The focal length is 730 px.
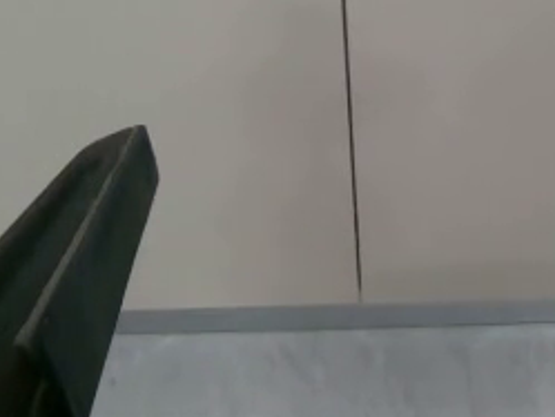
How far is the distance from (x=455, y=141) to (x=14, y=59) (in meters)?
0.368

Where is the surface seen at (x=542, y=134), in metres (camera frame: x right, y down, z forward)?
(0.229, -0.064, 0.609)

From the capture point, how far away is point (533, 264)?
72.1 centimetres

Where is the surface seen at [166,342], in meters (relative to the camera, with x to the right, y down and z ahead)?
(-0.131, 0.159, 0.903)

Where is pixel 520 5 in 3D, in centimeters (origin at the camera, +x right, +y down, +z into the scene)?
(18.3, -15.3, 52.8)

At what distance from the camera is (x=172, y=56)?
58.9 centimetres

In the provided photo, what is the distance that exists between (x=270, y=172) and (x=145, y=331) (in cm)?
34.1

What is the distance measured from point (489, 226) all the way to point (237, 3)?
322 mm

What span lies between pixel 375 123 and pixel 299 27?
11.0 cm

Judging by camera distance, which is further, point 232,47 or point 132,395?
point 132,395

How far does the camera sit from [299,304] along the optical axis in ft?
2.574

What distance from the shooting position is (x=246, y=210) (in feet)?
2.296

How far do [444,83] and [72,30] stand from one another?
0.967 ft

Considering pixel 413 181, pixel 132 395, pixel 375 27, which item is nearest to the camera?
pixel 375 27

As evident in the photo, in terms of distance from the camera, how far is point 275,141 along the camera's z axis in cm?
64.0

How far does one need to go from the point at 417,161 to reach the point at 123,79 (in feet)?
0.849

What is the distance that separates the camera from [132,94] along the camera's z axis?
0.618 meters

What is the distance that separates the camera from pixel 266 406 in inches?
32.51

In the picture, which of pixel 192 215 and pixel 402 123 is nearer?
pixel 402 123

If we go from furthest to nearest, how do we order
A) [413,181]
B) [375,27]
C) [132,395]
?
[132,395] → [413,181] → [375,27]

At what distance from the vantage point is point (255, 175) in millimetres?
668

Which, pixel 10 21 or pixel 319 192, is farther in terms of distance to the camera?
pixel 319 192

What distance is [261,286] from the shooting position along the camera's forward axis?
2.528ft
